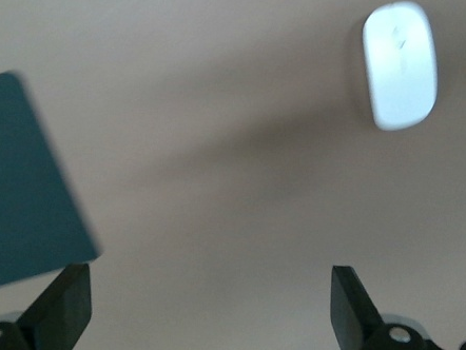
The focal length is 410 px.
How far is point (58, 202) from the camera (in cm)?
40.7
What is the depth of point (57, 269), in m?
0.428
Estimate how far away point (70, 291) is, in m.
0.132
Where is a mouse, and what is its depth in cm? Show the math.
Position in the image: (399, 47)
Edges: (393, 3), (409, 125)
Size in the image = √((409 - 393)² + (125 - 3)²) = 123 px
Actual size ≈ 11.6 cm
Distance from the camera = focal length · actual size / size in the image = 410 · 11.6 / 123 = 38.7 cm
